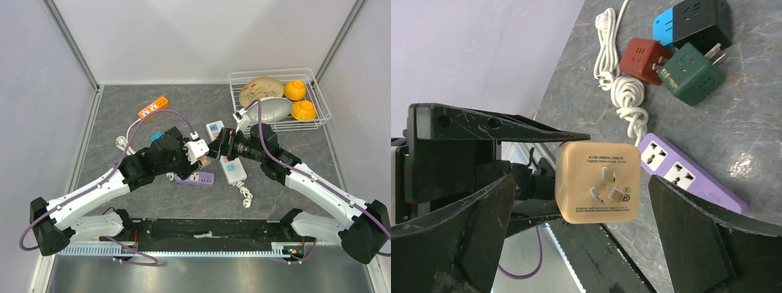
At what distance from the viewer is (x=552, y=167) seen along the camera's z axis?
23.42 inches

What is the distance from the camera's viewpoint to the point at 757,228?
0.214ft

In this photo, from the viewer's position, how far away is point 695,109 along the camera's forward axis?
347 mm

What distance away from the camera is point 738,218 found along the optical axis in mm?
79

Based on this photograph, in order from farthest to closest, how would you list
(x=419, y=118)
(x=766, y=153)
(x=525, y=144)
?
1. (x=525, y=144)
2. (x=766, y=153)
3. (x=419, y=118)

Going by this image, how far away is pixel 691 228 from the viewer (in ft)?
0.29

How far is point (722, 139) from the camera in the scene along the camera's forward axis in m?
0.31

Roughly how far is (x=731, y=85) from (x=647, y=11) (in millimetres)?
235

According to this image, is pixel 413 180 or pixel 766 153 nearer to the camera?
pixel 413 180

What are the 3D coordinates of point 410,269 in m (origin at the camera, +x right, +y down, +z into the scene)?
(-0.046, 0.032, 0.062)

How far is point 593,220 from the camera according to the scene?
0.17 metres

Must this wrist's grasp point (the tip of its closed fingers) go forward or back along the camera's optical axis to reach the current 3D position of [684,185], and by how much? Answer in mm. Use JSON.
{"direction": "forward", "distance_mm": 157}

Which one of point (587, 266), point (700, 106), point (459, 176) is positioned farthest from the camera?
point (587, 266)

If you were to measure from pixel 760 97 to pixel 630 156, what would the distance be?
0.749 feet

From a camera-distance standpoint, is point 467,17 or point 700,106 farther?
point 467,17

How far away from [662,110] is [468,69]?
1.734 feet

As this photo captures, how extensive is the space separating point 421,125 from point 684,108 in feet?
1.10

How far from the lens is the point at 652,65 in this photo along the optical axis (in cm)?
37.0

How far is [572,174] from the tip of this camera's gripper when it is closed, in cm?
1.4

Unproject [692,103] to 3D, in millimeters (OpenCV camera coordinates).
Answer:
(153, -62, 339)

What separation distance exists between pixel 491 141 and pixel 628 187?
0.415 ft

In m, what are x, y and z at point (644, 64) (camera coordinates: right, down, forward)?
(0.090, -0.126, 0.363)

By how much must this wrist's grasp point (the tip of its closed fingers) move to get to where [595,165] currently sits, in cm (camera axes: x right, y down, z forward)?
(0.9, -0.8, 1.4)

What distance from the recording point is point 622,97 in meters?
0.40

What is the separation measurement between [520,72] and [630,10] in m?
0.37

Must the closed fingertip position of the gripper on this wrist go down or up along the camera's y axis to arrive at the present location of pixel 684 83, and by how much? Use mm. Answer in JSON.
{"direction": "up", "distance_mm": 102}

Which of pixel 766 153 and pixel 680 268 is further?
pixel 766 153
